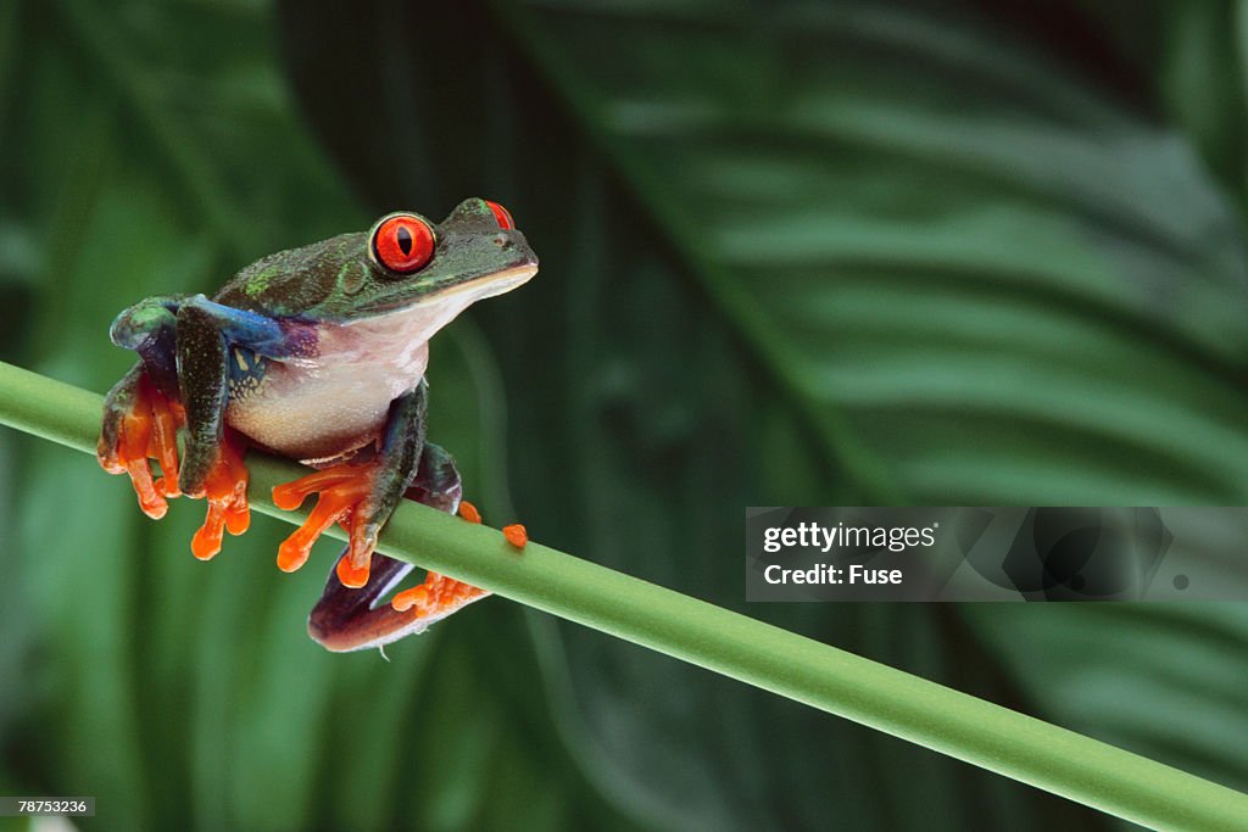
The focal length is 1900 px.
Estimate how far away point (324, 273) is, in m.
0.18
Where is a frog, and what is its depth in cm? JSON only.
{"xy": [317, 400], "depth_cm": 18.5}
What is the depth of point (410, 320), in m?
0.18
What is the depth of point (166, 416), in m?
0.19
